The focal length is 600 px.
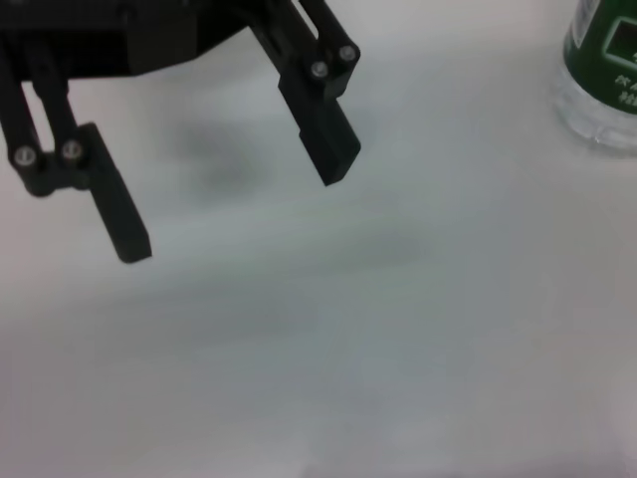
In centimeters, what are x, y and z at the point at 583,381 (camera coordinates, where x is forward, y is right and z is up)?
(21.4, 9.1, -5.0)

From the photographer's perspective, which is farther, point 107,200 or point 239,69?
point 239,69

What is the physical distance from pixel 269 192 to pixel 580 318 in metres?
0.131

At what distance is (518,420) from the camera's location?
8.26 inches

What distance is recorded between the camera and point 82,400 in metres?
0.221

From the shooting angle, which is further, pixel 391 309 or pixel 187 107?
pixel 187 107

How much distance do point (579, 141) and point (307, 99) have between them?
0.477ft

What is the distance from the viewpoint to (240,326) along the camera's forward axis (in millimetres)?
230

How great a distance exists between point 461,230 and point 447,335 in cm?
4.4

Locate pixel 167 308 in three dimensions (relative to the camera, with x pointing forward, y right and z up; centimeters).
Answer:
(23.5, -6.1, -2.6)

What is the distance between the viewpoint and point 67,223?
0.253 meters

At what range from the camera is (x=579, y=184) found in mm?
248

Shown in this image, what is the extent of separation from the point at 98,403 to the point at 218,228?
0.080 m

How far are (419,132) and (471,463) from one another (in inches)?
5.34

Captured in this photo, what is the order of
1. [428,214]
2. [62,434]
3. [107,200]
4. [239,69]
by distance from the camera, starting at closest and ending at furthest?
[107,200] → [62,434] → [428,214] → [239,69]

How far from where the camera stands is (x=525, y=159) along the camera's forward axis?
0.254m

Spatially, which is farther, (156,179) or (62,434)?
(156,179)

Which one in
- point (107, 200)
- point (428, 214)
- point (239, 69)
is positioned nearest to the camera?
point (107, 200)

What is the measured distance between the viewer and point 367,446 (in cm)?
20.9

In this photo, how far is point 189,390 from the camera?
220 millimetres

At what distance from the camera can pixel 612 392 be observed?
0.695 feet

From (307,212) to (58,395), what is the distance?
11.6 cm

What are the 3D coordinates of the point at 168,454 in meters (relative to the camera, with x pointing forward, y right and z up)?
(0.211, -0.054, -0.074)
